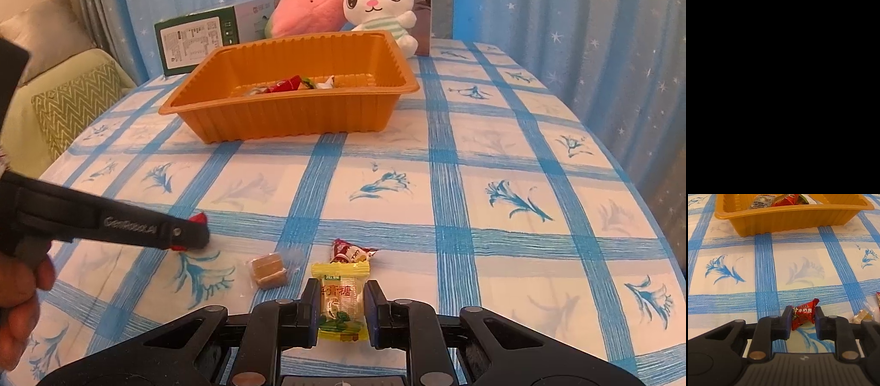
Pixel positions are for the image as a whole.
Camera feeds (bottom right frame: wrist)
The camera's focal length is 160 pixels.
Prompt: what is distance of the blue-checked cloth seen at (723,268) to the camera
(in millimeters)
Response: ~209 millimeters

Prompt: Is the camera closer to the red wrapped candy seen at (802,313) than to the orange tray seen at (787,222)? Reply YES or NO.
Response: YES

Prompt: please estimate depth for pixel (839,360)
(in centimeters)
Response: ~5.9 centimeters

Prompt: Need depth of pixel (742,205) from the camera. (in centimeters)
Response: ~29.0 centimeters

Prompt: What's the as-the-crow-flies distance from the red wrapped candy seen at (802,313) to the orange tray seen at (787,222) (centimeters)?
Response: ~15.1 centimeters

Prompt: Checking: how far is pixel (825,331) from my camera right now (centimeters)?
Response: ~9.6 centimeters

